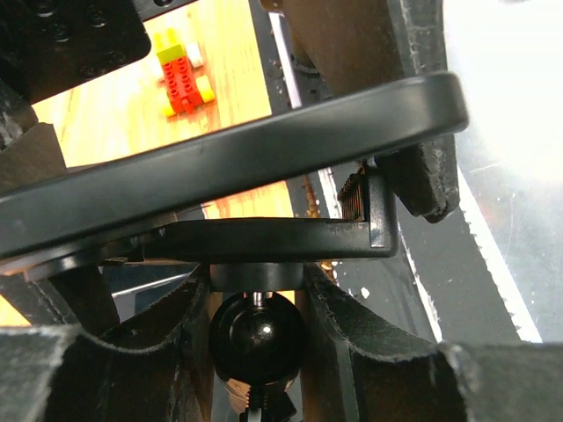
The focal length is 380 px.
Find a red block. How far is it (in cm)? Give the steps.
Pixel: (186, 98)
Edge pixels: (167, 92), (194, 82)
Size in the image = √((194 - 167)² + (92 - 82)²) = 29 px
Physical size ≈ 3.2 cm
Depth = focal length · physical size / size in the image = 380 · 3.2 / 29 = 41.9 cm
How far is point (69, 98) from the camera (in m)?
0.499
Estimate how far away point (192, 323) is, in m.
0.079
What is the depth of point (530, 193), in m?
0.312
